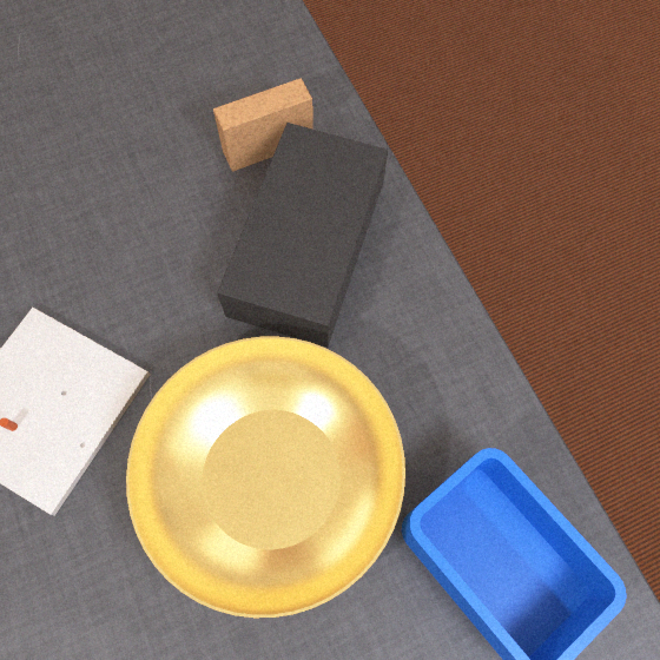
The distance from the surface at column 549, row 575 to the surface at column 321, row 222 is 33.2 centimetres.
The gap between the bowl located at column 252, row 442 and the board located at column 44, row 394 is 4.5 centimetres.
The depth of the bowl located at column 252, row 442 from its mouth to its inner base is 5.0 centimetres.
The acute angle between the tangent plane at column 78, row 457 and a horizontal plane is 1 deg.
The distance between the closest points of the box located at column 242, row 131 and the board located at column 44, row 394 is 20.5 centimetres.
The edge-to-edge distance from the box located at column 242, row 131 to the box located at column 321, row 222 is 0.7 centimetres.
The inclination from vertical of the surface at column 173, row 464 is 57 deg.
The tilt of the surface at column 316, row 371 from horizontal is 47 deg.
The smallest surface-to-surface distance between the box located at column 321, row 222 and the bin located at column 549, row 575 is 14.7 centimetres.
